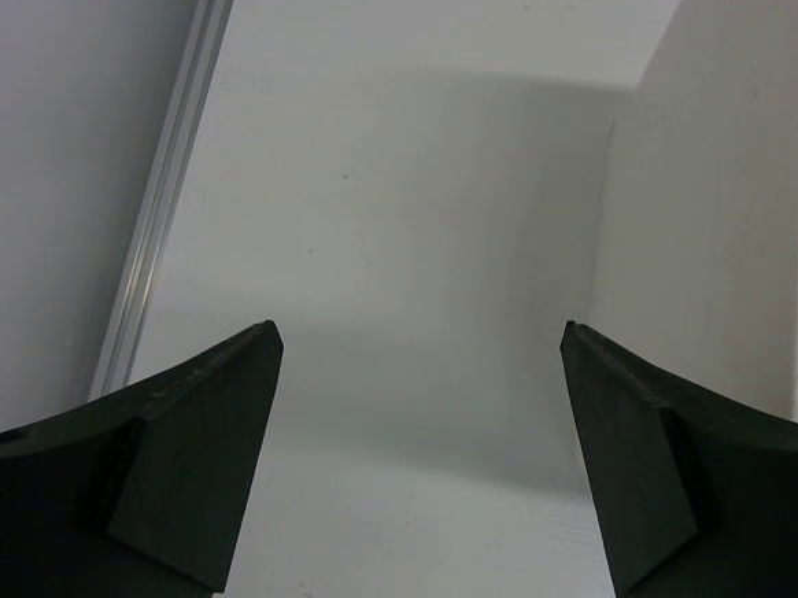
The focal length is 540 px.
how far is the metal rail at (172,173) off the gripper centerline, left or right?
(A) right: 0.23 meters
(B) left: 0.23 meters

B

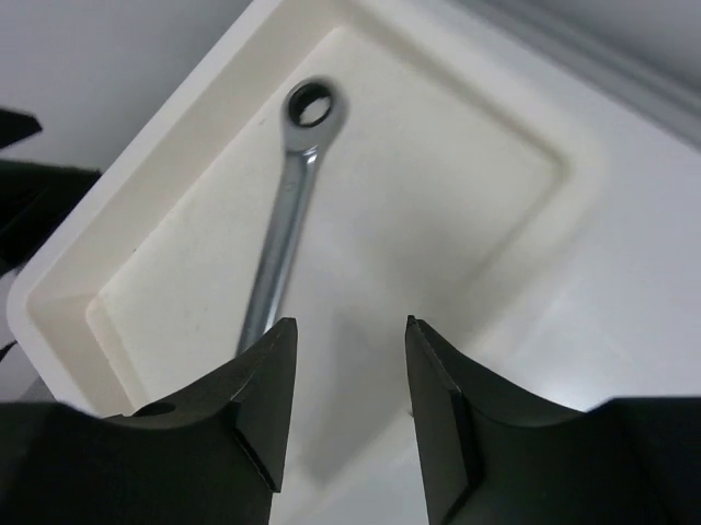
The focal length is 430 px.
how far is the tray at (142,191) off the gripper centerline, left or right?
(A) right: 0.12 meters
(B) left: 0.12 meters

B

